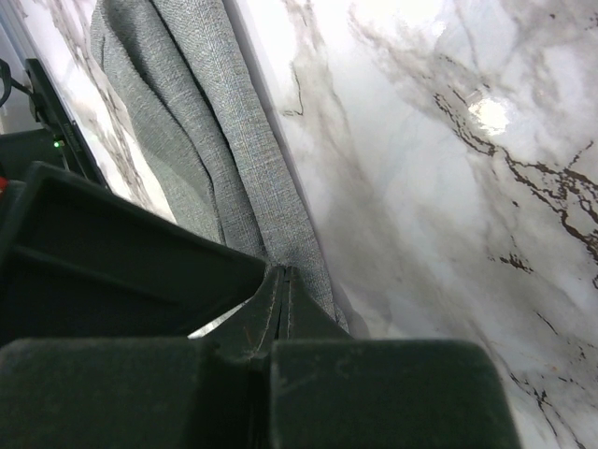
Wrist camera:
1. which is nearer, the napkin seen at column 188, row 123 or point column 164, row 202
The napkin seen at column 188, row 123
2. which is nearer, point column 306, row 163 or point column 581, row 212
Point column 581, row 212
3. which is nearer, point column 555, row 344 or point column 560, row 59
Point column 560, row 59
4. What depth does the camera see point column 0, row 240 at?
Roughly 3.4 inches
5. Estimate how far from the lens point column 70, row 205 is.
Roughly 4.1 inches
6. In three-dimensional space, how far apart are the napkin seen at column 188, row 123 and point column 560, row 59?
Roughly 5.3 inches
